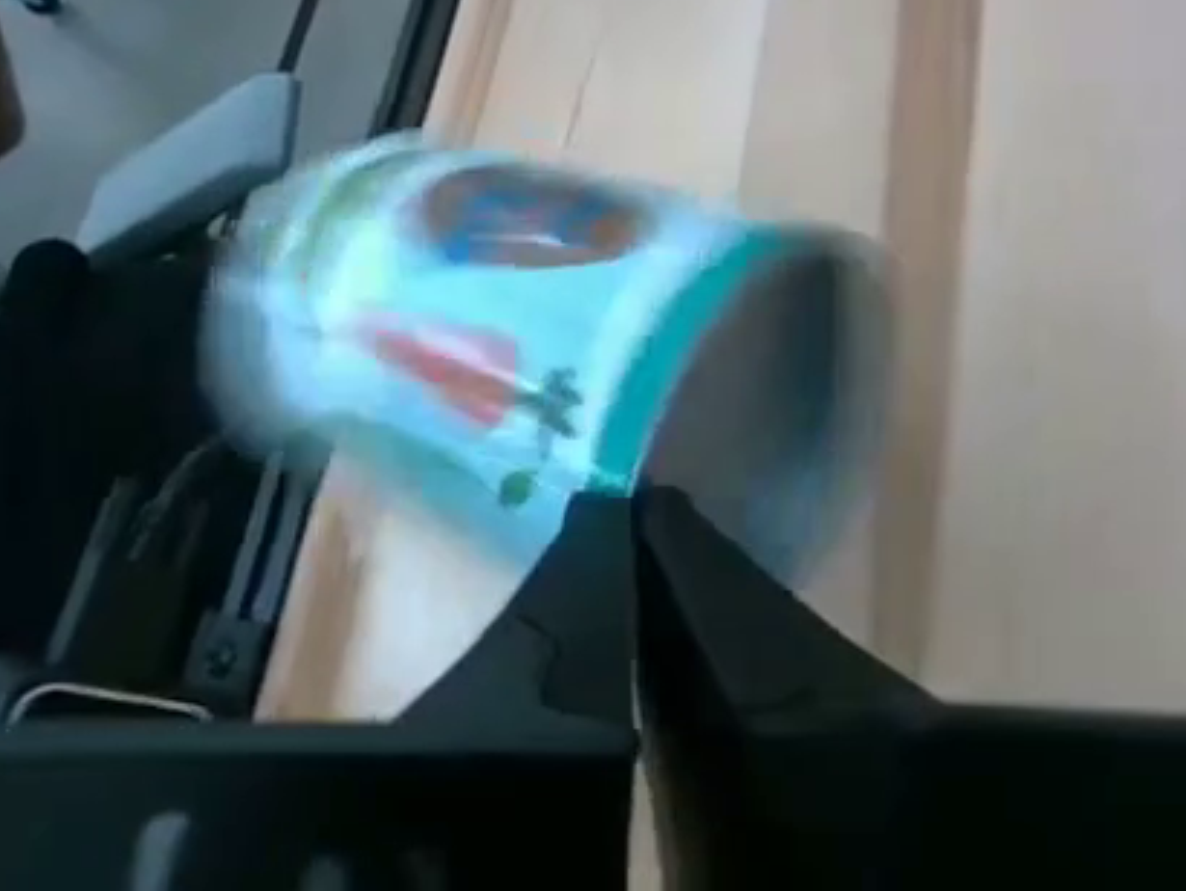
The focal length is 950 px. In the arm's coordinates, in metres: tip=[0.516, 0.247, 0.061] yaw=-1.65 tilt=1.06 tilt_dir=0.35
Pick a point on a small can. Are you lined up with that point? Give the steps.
Small can: pixel (536, 331)
Going straight down, the gripper lands at: (802, 639)
Gap right in the picture ≈ -0.002 m
Gap up in the picture ≈ 0.021 m
Picture right, in the arm's axes = (cos(yaw), sin(yaw)) = (cos(-1.65), sin(-1.65)) = (-0.079, -0.997)
Picture up, in the arm's axes = (-sin(yaw), cos(yaw)) = (0.997, -0.079)
Move = gap right × picture right + gap up × picture up = -0.002 × (-0.079, -0.997) + 0.021 × (0.997, -0.079) = (0.021, 0.000) m
Target = tip + move = (0.516, 0.247) + (0.021, 0.000) = (0.537, 0.247) m
Length of the move = √(0.021² + 0.000²) = 0.021 m
Lined up (within 0.02 m)? 0.021 ≥ 0.02, so no
